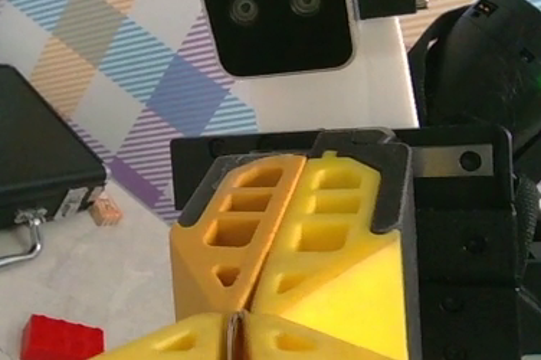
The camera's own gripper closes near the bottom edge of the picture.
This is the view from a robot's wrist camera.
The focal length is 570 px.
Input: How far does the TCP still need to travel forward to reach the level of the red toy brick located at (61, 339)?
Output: 26.6 cm.
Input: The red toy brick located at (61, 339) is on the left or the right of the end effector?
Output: Left.
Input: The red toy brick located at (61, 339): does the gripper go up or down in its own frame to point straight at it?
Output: Down.
